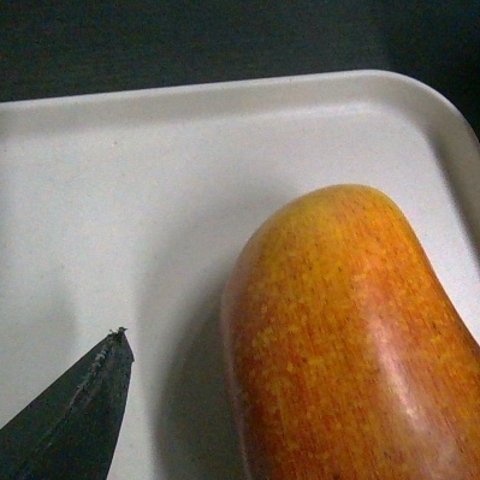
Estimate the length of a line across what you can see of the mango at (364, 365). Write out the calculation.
Actual size ≈ 4.9 cm
Opposite edges: (234, 388), (479, 346)
Size in pixels = √((479 - 234)² + (388 - 346)²) = 249 px
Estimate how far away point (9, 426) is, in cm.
7.3
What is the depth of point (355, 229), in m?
0.100
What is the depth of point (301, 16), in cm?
19.6
